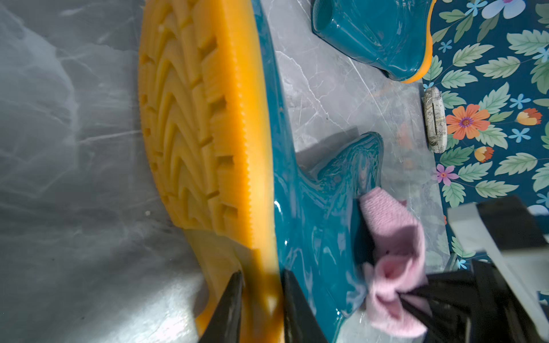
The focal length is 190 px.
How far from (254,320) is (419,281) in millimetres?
215

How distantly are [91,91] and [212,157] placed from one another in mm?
90

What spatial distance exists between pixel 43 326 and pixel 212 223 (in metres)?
0.090

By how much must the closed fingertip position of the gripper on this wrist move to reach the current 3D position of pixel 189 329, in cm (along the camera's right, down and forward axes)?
(-4.8, 4.1, 2.3)

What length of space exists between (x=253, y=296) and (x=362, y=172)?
0.196 m

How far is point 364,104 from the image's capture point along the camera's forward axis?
288 mm

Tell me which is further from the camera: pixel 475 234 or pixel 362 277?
pixel 362 277

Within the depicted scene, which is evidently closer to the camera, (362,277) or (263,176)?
(263,176)

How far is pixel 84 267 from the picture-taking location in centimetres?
9.3

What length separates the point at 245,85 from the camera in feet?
0.179

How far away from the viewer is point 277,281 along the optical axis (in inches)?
2.88

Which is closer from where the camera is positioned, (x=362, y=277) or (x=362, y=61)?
(x=362, y=277)

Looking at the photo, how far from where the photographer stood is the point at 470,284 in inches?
7.23

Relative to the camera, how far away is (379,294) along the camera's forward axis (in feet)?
0.686

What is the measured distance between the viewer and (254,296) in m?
0.074

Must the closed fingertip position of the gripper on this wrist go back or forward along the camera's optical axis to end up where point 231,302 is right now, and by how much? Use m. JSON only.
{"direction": "back", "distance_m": 0.026}

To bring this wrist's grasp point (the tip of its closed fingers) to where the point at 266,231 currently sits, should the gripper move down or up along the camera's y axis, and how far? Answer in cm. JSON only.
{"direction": "up", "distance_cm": 3.1}

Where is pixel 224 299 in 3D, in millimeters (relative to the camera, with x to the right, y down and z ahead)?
(-16, 45, 72)

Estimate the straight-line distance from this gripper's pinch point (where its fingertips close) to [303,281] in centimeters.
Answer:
5.6

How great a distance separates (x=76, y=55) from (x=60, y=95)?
2.2 cm

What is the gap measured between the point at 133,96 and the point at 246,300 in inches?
4.70

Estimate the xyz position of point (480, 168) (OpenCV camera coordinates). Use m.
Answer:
(0.568, -0.009, 0.507)

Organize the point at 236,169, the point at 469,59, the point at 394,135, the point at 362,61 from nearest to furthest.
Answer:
1. the point at 236,169
2. the point at 362,61
3. the point at 394,135
4. the point at 469,59

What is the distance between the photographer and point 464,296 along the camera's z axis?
0.175 meters

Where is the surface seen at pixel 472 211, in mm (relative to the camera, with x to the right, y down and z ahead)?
(180, 32, 167)

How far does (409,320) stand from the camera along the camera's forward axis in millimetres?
213

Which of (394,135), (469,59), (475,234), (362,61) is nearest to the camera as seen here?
(475,234)
